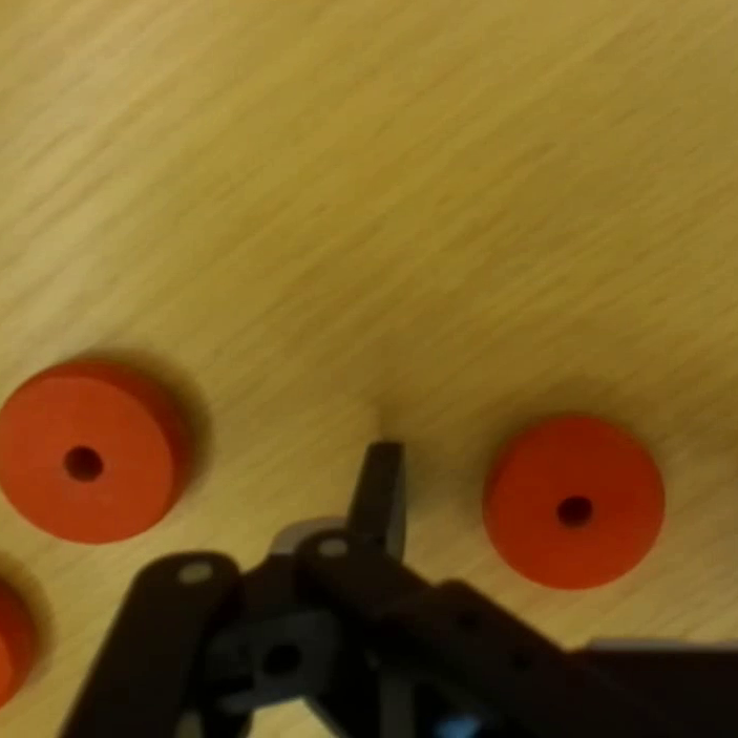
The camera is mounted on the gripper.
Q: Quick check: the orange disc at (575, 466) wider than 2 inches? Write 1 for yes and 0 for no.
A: 0
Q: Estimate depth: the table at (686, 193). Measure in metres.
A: Approx. 0.148 metres
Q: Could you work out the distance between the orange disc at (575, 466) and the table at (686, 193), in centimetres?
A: Approx. 5.7 centimetres
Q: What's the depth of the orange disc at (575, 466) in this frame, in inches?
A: Approx. 6.0 inches
